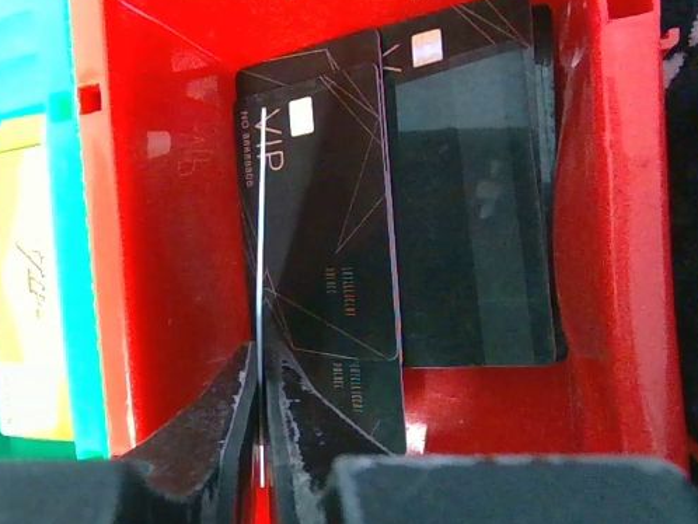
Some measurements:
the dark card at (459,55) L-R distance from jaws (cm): right 5
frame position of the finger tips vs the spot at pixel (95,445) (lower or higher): higher
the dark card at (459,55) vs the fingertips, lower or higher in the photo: higher
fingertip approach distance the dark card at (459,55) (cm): 7
